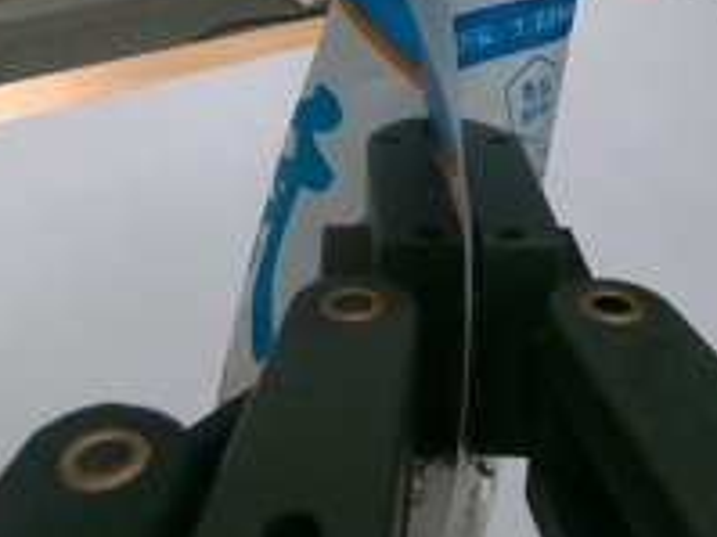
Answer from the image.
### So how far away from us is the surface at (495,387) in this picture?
8.8 cm, roughly.

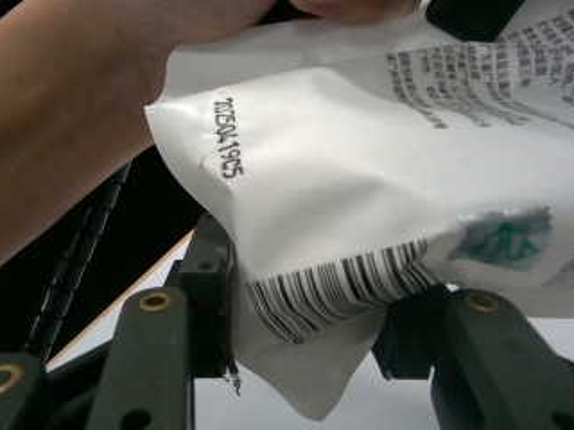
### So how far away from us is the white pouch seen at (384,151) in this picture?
7.6 cm, roughly.

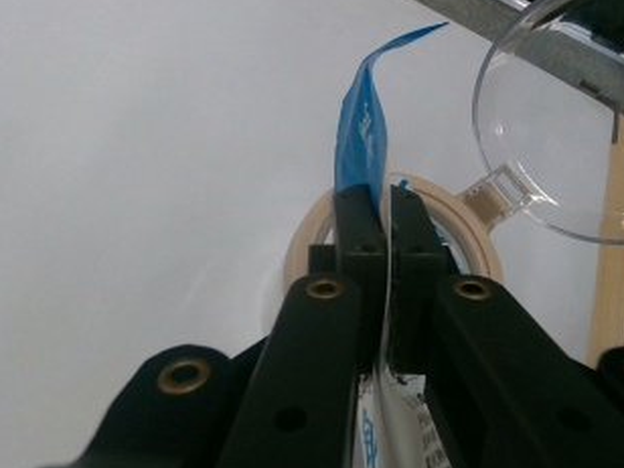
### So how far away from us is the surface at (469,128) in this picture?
30.0 cm, roughly.

